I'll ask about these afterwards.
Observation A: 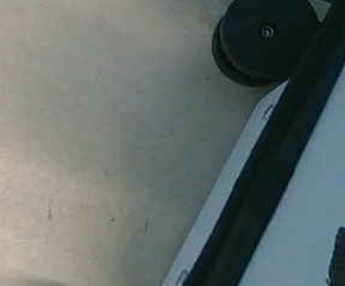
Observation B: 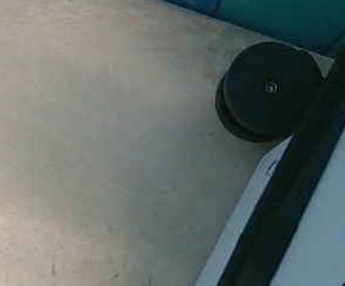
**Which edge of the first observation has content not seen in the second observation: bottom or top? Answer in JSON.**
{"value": "bottom"}

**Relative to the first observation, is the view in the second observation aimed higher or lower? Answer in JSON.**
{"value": "higher"}

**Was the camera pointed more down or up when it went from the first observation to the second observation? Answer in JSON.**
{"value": "up"}

